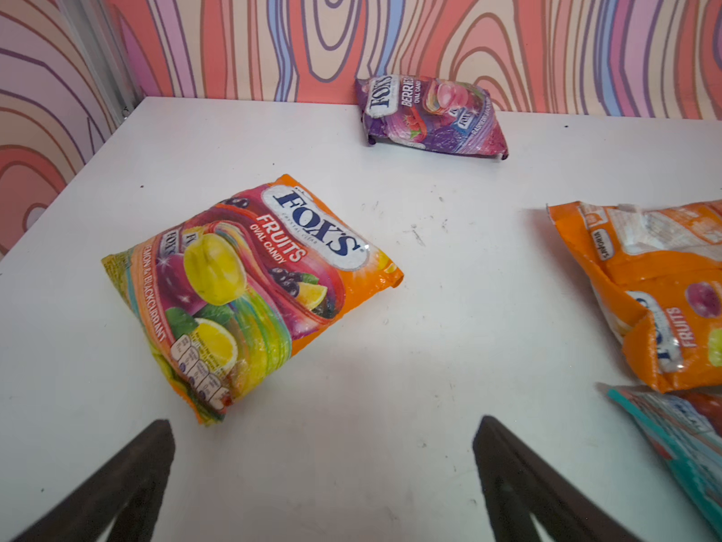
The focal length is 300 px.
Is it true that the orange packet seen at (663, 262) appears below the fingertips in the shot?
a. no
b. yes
a. no
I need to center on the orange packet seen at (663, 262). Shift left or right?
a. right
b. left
a. right
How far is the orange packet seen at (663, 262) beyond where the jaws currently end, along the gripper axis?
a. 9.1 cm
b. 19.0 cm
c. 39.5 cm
a. 9.1 cm
